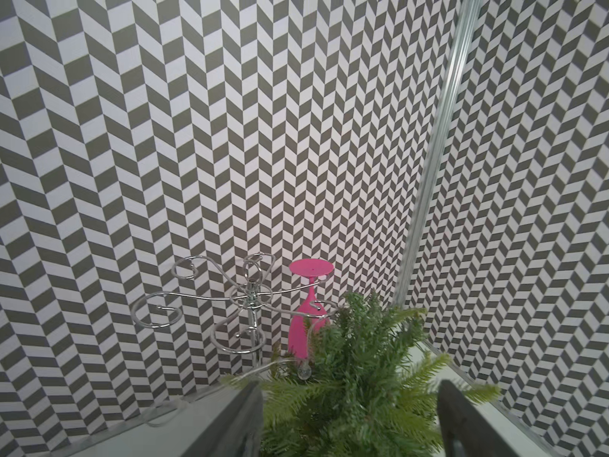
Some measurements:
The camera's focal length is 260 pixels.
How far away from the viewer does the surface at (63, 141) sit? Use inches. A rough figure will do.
About 14 in
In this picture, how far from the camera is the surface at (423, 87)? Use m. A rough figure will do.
About 0.59 m
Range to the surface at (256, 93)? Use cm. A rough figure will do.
About 44 cm
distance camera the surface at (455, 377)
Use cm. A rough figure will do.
About 66 cm
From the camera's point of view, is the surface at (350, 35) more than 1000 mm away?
No
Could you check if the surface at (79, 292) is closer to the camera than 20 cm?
No
